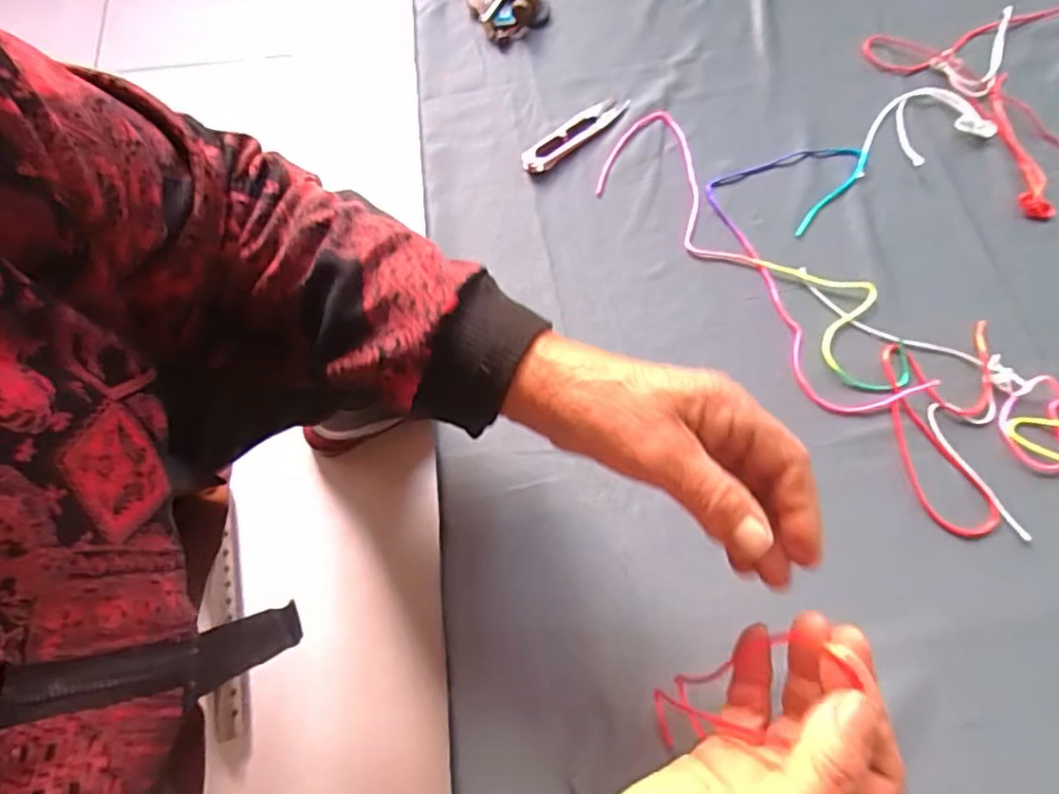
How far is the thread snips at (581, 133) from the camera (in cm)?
48.7
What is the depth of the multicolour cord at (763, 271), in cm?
45.4
